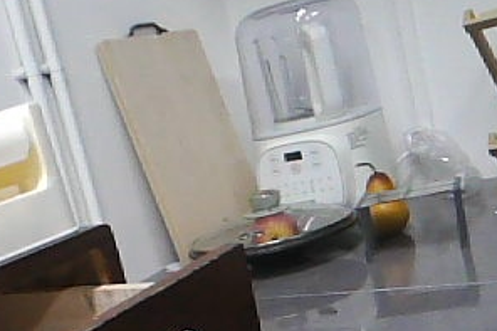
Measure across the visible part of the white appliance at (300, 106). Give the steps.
Actual span: about 21.1 cm
Edges: (250, 119), (374, 88)
Apparent span = sqrt((374 - 250)^2 + (119 - 88)^2) = 128 px
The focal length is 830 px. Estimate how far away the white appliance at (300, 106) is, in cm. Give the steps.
Distance from the camera = focal length * actual span / apparent span = 830 * 21.1 / 128 = 136.8 cm
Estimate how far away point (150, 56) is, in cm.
137.4
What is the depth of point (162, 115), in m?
1.360
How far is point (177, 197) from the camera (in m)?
1.329
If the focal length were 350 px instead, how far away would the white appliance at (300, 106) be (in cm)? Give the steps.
Distance from the camera = focal length * actual span / apparent span = 350 * 21.1 / 128 = 57.7 cm
